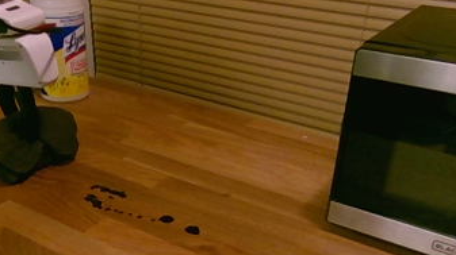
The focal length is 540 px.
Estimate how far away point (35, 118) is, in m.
0.840
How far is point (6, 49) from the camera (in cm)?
76.3
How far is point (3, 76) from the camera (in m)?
0.794
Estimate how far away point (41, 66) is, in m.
0.738
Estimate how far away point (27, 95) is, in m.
0.811
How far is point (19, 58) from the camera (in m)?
0.753
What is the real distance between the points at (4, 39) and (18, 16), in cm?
3.9
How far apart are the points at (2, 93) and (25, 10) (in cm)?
14.9
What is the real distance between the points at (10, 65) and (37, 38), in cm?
6.8
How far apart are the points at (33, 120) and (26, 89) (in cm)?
5.4
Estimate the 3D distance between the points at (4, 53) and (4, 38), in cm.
3.9
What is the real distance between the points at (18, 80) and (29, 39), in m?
0.073
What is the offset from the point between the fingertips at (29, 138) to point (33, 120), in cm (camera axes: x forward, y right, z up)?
-2.8, 1.4, 2.4
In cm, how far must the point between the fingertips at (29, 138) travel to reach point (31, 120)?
4.0
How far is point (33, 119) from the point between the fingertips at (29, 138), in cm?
4.1
